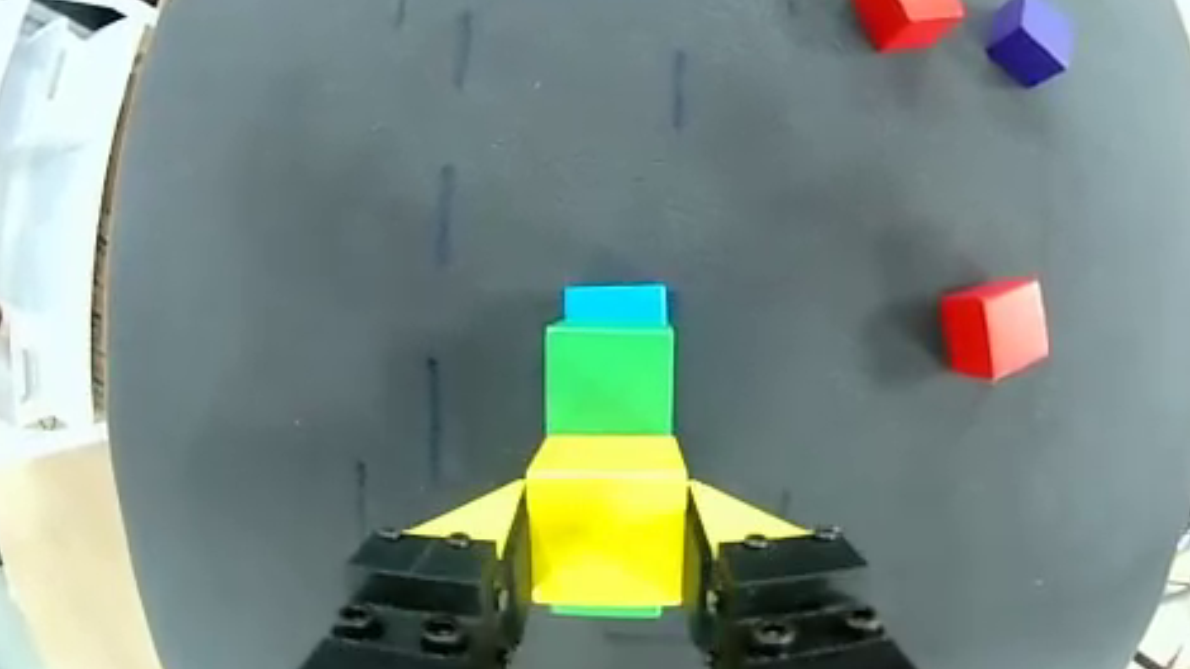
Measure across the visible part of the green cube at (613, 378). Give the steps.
Actual span ≈ 3.0 cm
Endpoints: (545, 378), (672, 378)
Apparent span = 672 − 545 = 127 px
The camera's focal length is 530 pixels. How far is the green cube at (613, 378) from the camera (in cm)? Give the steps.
Distance from the camera = focal length × actual span ÷ apparent span = 530 × 3.0 ÷ 127 = 12.5 cm
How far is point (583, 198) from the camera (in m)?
0.185
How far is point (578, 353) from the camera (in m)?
0.125
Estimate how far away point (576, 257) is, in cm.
18.5
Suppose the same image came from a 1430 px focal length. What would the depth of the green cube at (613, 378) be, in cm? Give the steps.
Distance from the camera = focal length × actual span ÷ apparent span = 1430 × 3.0 ÷ 127 = 33.8 cm
